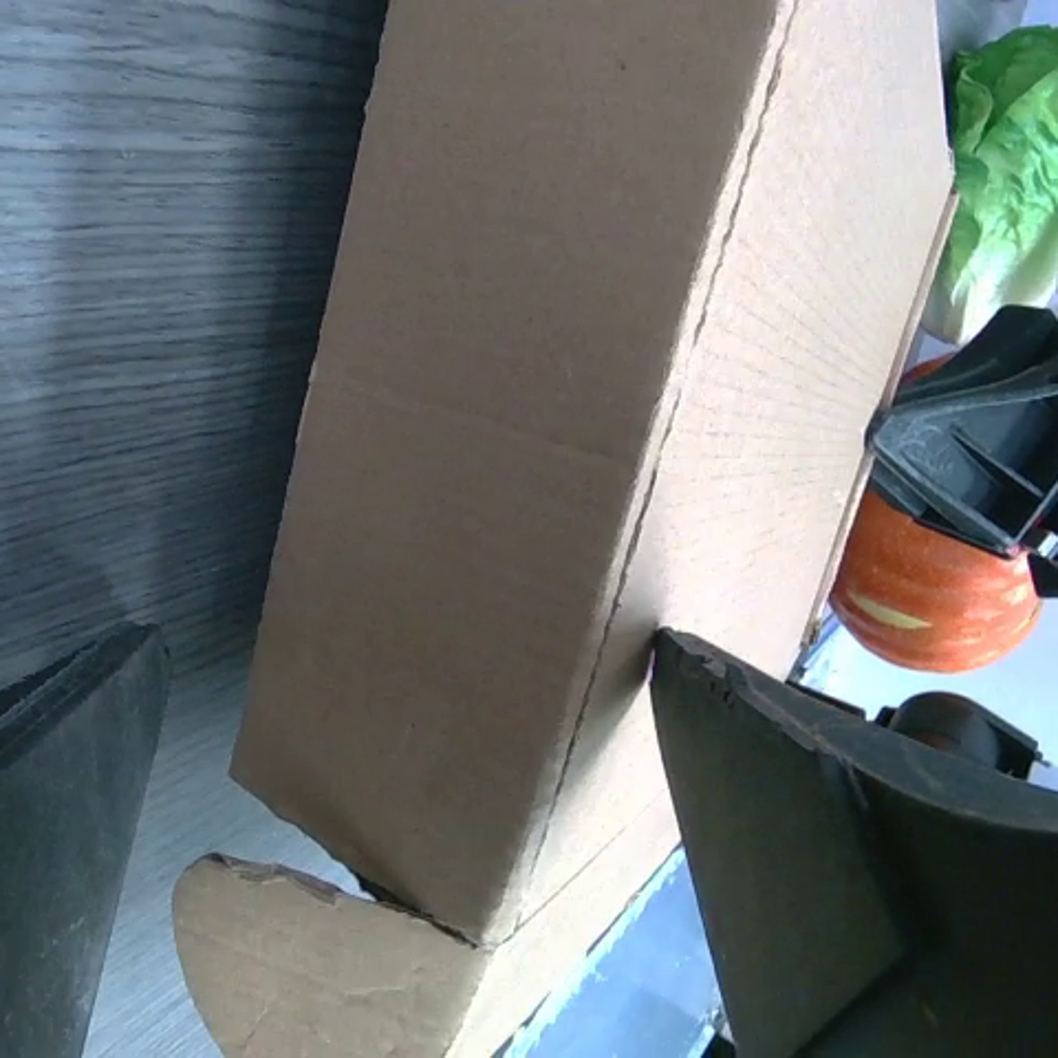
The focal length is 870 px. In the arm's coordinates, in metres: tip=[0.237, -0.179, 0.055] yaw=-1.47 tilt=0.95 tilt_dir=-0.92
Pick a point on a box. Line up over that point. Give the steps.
Box: pixel (627, 296)
Going straight down, the gripper lands at: (405, 639)
Error right in the picture ≈ 0.007 m
Error up in the picture ≈ 0.061 m
Picture right, in the arm's axes = (cos(yaw), sin(yaw)) = (cos(-1.47), sin(-1.47)) = (0.101, -0.995)
Picture up, in the arm's axes = (-sin(yaw), cos(yaw)) = (0.995, 0.101)
Move = error right · picture right + error up · picture up = 0.007 · (0.101, -0.995) + 0.061 · (0.995, 0.101) = (0.061, -0.001) m
New position = tip + move = (0.237, -0.179) + (0.061, -0.001) = (0.298, -0.180) m
Length of the move = √(0.061² + (-0.001)²) = 0.061 m
Already lined up (within 0.02 m)? 0.061 ≥ 0.02, so no
